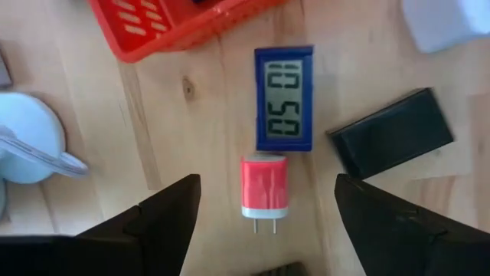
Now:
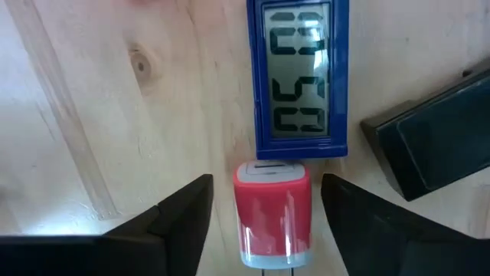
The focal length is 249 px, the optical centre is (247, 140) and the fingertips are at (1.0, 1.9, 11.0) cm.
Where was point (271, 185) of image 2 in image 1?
[263, 163]
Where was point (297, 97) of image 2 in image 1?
[282, 113]
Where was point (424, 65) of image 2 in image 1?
[364, 98]
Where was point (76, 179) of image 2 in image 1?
[137, 160]
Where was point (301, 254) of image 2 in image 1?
[281, 209]
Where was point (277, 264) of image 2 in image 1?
[265, 214]
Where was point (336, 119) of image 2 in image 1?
[305, 127]
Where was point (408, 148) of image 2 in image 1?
[348, 147]
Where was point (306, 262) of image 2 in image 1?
[285, 215]
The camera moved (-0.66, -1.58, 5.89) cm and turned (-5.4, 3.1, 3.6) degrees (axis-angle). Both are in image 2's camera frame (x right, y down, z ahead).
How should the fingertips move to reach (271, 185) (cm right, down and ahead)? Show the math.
Same point in image 1: (263, 163)
Lens distortion: small
Without the rotation = (263, 163) rotated by (5.4, -3.1, -3.6) degrees = (250, 139)
Disparity in y = 139 - 185 = -46 px
Pixels from centre = 139 - 140 = -1 px
Depth = (focal length × move down - pixels from centre × move ahead) / disparity = (249 × (-1.58) - (-1) × 5.89) / (-46) = (-393.42 - (-5.89)) / (-46) = -387.53 / (-46) = 8.4 cm
Right of the camera = (x - centre x) × depth / focal length = (271 - 247) × 8.4 / 249 = 0.8 cm
Down from the camera = (y - centre y) × depth / focal length = (185 - 140) × 8.4 / 249 = 1.5 cm
From the fingertips = (right, down, depth) - fingertips = (0.8, 1.5, 8.4) - (1.0, 1.9, 11.0) = (-0.2, -0.4, -2.6) cm
Between the fingers? maybe
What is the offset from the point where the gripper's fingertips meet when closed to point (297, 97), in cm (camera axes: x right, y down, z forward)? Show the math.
Same point in image 1: (282, 113)
Lens distortion: small
Without the rotation = (282, 113) rotated by (5.4, -3.1, -3.6) degrees = (266, 87)
Disparity in x = 266 - 297 = -31 px
Pixels from centre = 266 - 247 = 19 px
Depth = (focal length × move right - pixels from centre × move ahead) / disparity = (249 × (-0.66) - 19 × 5.89) / (-31) = (-164.34 - 111.91) / (-31) = -276.25 / (-31) = 8.9 cm
Right of the camera = (x - centre x) × depth / focal length = (297 - 247) × 8.9 / 249 = 1.8 cm
Down from the camera = (y - centre y) × depth / focal length = (97 - 140) × 8.9 / 249 = -1.5 cm
From the fingertips = (right, down, depth) - fingertips = (1.8, -1.5, 8.9) - (1.0, 1.9, 11.0) = (0.8, -3.4, -2.1) cm
Between the fingers? no
